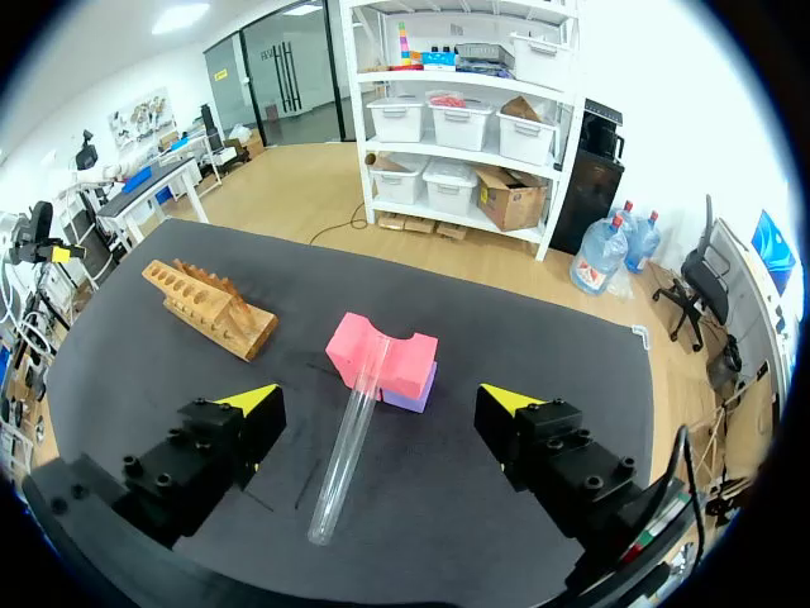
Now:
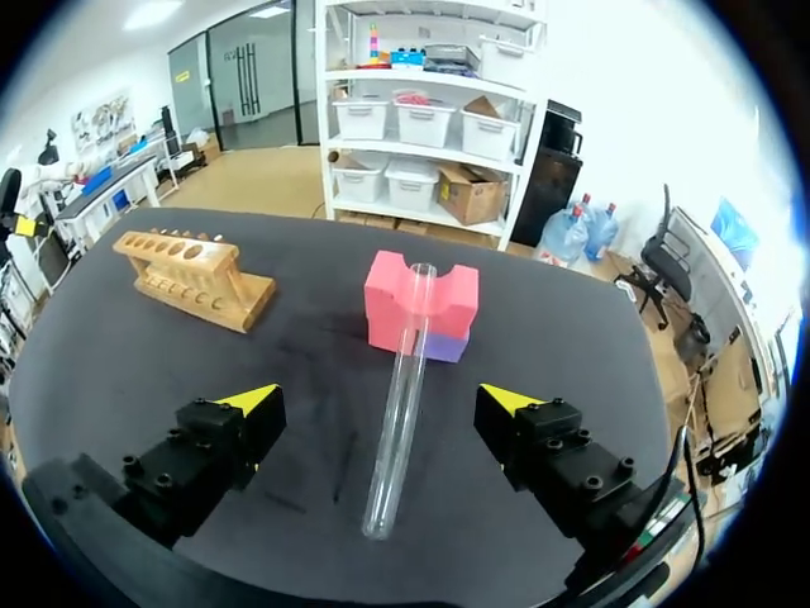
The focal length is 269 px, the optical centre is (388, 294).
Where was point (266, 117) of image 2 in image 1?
[309, 112]
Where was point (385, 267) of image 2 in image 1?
[347, 332]
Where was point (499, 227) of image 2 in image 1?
[538, 233]
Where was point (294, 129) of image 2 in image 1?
[336, 125]
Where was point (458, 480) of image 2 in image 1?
[397, 516]
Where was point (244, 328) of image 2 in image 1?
[248, 358]
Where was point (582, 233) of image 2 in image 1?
[622, 245]
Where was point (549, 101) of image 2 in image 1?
[588, 102]
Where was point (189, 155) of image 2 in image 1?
[231, 150]
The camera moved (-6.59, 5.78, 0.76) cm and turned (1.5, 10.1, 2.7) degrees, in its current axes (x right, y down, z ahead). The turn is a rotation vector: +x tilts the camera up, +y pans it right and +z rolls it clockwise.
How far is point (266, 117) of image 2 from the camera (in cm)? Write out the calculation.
Match in image 1: (309, 112)
Lens distortion: too large to triangulate
Estimated depth ~ 278.4 cm
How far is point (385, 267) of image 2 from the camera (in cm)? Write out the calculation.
Match in image 1: (347, 332)
Lens distortion: small
With the camera's turn undone = (347, 332) rotated by (-1.5, -10.1, -2.7) degrees = (298, 344)
Disparity in x = 298 - 385 = -87 px
Pixels from centre = 298 - 388 = -90 px
Depth = (focal length * move right - pixels from centre * move ahead) / disparity = (269 * (-6.59) - (-90) * 0.76) / (-87) = (-1772.71 - (-68.4)) / (-87) = -1704.31 / (-87) = 19.6 cm
